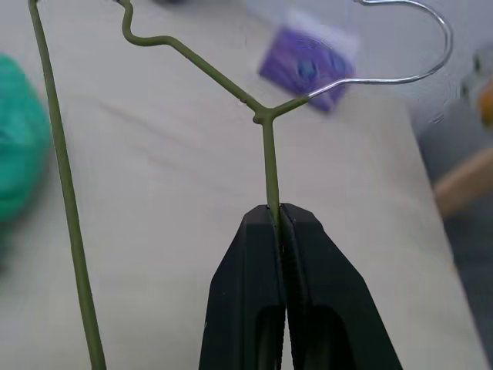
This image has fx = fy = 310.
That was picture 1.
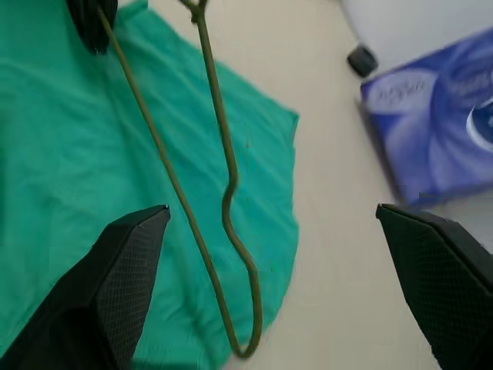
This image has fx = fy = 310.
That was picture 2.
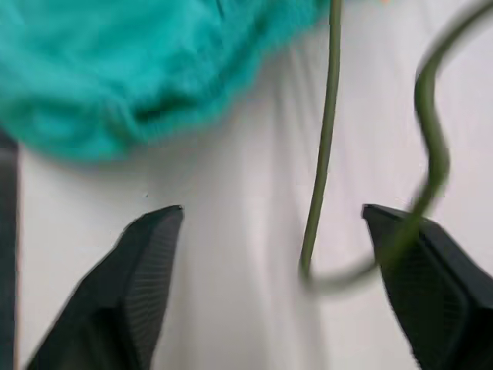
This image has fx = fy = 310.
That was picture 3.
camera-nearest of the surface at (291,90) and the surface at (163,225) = surface at (163,225)
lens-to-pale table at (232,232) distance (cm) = 15
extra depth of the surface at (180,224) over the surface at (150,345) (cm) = 3
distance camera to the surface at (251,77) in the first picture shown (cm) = 44
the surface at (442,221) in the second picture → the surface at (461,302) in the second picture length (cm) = 2
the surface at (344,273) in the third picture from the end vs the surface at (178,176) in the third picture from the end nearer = surface at (344,273) in the third picture from the end
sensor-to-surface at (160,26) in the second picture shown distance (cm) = 34
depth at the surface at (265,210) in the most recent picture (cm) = 16
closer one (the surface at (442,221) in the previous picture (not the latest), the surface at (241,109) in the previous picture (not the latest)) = surface at (442,221) in the previous picture (not the latest)
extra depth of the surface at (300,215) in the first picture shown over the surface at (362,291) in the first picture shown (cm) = 2
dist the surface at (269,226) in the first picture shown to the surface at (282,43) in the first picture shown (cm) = 41
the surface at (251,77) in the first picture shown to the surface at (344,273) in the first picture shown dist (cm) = 42
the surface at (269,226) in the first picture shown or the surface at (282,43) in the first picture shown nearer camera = surface at (269,226) in the first picture shown
